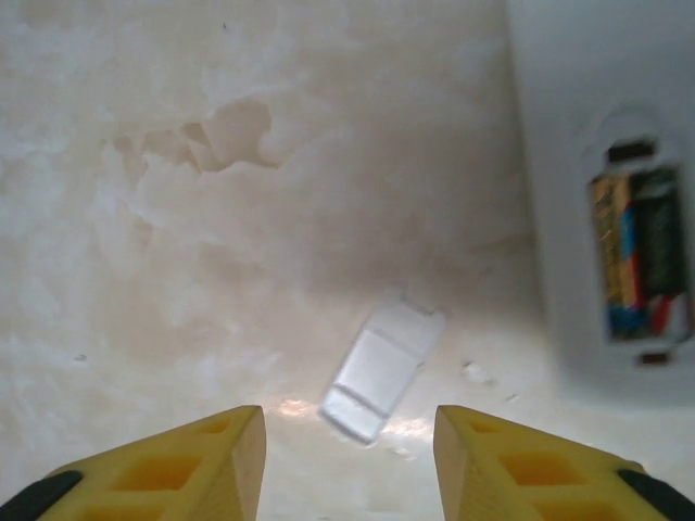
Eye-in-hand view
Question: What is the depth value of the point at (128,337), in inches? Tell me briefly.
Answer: From the lens, the point at (128,337) is about 7.5 inches away.

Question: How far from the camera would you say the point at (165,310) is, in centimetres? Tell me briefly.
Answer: From the viewpoint of this photo, the point at (165,310) is 18.4 centimetres away.

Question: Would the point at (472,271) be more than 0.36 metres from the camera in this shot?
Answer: no

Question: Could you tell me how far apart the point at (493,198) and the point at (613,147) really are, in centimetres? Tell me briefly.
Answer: Measured in 3D, the distance from the point at (493,198) to the point at (613,147) is 3.7 centimetres.

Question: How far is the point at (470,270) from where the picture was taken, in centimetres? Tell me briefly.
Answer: Relative to the camera, the point at (470,270) sits at a depth of 14.6 centimetres.

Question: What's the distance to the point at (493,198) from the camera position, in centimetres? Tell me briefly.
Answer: From where the picture was taken, the point at (493,198) is about 14.2 centimetres away.

